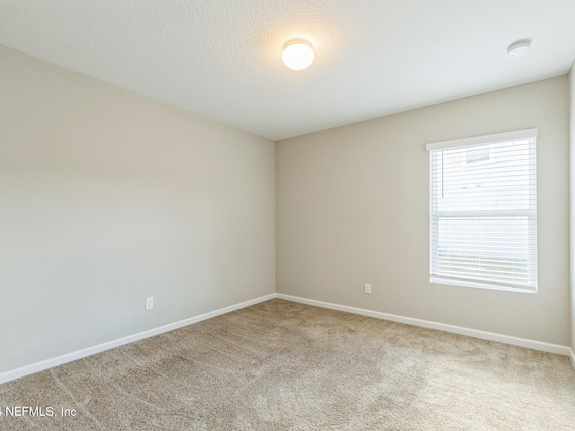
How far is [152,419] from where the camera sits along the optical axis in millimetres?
1746

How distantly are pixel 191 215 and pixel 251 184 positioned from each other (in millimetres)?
1120

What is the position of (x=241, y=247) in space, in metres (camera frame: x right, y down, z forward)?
(-0.66, 0.46, 4.07)

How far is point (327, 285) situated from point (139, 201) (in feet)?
8.60

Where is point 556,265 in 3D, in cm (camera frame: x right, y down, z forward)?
(240, 45, 257)

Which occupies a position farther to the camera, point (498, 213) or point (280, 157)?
point (280, 157)

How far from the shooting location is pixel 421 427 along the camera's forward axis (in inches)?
65.9

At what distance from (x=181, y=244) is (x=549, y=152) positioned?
3768mm

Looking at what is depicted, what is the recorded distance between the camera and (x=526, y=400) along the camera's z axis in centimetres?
192

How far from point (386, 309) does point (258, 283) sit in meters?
1.84

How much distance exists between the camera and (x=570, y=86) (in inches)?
96.7

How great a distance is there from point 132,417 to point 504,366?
279cm

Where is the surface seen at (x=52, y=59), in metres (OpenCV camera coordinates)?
(-1.91, -1.27, 2.34)

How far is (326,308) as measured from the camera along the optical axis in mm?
4026

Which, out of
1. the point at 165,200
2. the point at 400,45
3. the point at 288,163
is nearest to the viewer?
the point at 400,45

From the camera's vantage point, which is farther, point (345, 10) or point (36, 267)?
point (36, 267)

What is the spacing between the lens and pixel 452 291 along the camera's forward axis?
3.08 meters

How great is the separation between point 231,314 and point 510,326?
3033 mm

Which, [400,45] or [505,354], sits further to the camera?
[505,354]

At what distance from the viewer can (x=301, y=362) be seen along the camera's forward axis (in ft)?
8.09

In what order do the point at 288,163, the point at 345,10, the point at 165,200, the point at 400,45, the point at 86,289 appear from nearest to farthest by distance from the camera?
1. the point at 345,10
2. the point at 400,45
3. the point at 86,289
4. the point at 165,200
5. the point at 288,163

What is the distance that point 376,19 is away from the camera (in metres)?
1.86

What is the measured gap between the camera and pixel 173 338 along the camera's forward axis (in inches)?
116
